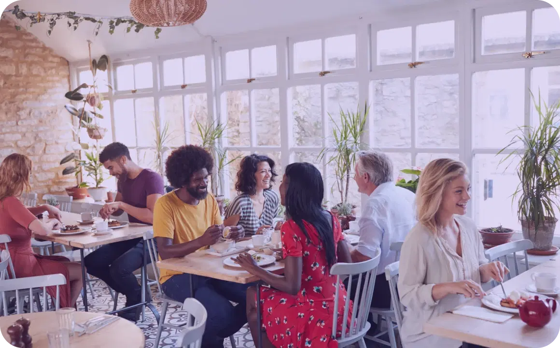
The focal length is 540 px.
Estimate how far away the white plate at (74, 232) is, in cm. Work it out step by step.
Opposite edges: (52, 233), (91, 230)
Real size ≈ 29.6 cm
Apparent size = √((91 - 52)² + (233 - 230)²) = 39 px
Depth = focal length × real size / apparent size = 540 × 29.6 / 39 = 409.8 cm
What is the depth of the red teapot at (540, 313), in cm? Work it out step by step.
Opposite edges: (518, 307), (556, 307)
Real size ≈ 13.0 cm
Apparent size = 556 - 518 = 38 px
Depth = focal length × real size / apparent size = 540 × 13.0 / 38 = 184.7 cm
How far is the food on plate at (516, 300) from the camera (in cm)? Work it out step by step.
Opposite edges: (500, 304), (533, 296)
Real size ≈ 13.2 cm
Apparent size = √((533 - 500)² + (304 - 296)²) = 34 px
Depth = focal length × real size / apparent size = 540 × 13.2 / 34 = 209.6 cm
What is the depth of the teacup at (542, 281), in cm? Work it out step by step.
Opposite edges: (532, 278), (556, 278)
Real size ≈ 10.1 cm
Apparent size = 556 - 532 = 24 px
Depth = focal length × real size / apparent size = 540 × 10.1 / 24 = 227.2 cm
